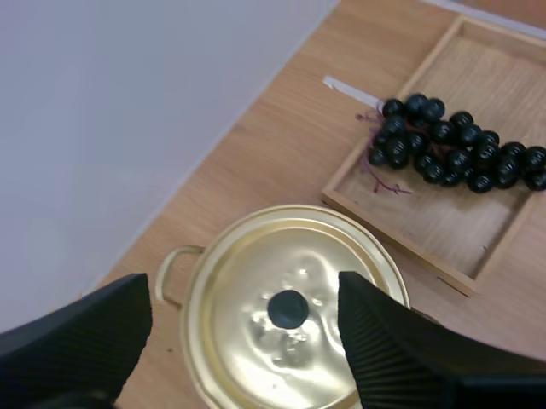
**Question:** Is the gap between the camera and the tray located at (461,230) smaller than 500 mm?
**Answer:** Yes

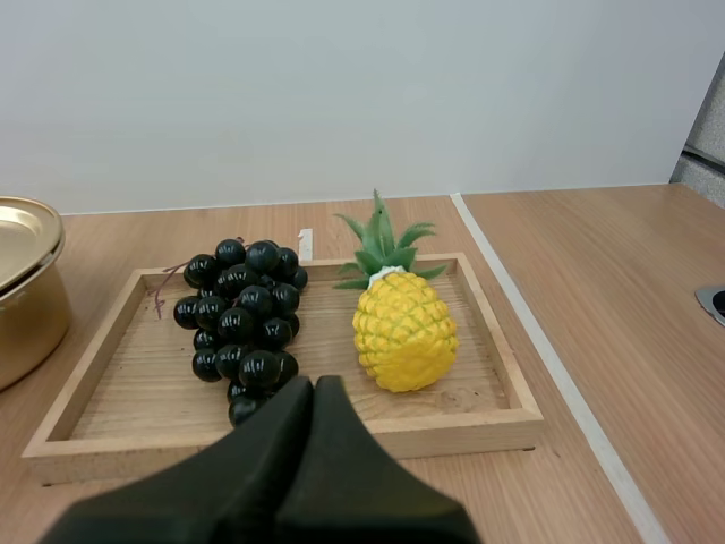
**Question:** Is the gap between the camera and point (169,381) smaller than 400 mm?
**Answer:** Yes

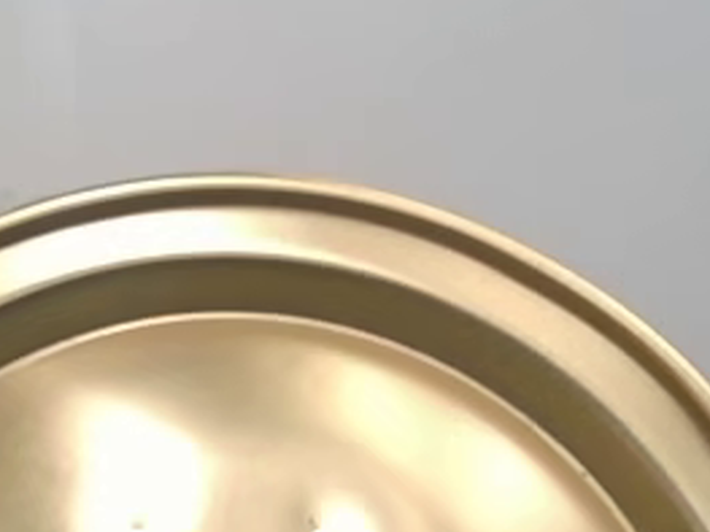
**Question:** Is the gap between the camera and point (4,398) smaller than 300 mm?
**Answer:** Yes

